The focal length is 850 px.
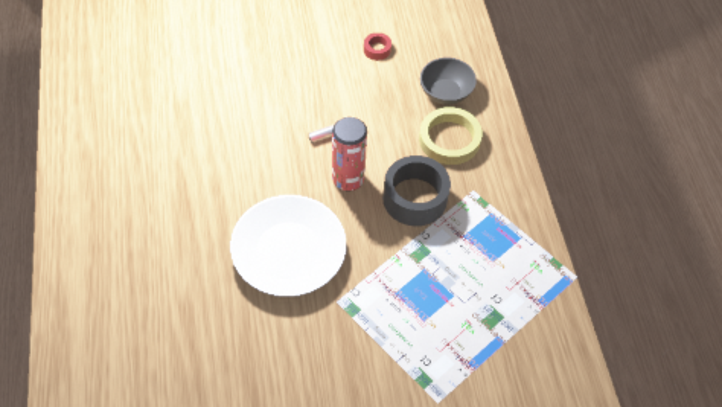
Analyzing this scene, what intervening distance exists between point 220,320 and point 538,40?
1887mm

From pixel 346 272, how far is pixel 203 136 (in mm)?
356

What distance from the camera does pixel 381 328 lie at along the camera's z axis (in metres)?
1.254

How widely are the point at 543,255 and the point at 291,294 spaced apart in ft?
1.282

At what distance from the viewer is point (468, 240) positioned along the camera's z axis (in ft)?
4.393

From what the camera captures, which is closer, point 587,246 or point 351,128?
point 351,128

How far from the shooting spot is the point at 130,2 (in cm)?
159.7

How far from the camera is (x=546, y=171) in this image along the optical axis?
8.363ft

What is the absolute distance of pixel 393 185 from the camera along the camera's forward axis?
1373 mm

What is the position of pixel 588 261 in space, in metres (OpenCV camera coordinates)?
(0.617, 0.160, 2.393)

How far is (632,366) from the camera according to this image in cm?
223.4

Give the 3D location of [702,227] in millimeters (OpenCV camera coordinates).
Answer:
(939, 70, 2462)

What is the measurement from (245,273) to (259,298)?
0.043 m

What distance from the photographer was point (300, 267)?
4.263ft

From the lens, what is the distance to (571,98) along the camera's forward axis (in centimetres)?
269.7
